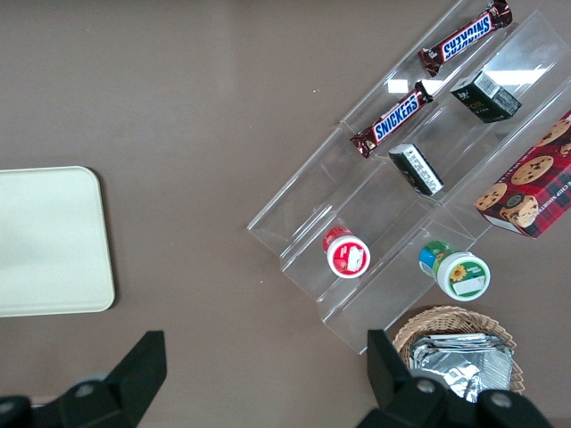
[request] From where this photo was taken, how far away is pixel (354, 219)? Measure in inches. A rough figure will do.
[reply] The depth is 24 inches.
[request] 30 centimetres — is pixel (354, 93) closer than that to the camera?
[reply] No
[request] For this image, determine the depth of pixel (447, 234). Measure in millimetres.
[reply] Looks like 548 millimetres.
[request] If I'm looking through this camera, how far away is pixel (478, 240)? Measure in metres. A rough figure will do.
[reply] Approximately 0.56 metres.
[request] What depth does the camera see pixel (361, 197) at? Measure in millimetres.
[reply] Somewhere near 597 millimetres.
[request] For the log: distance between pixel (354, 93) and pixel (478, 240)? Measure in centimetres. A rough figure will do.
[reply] It's about 31 centimetres.
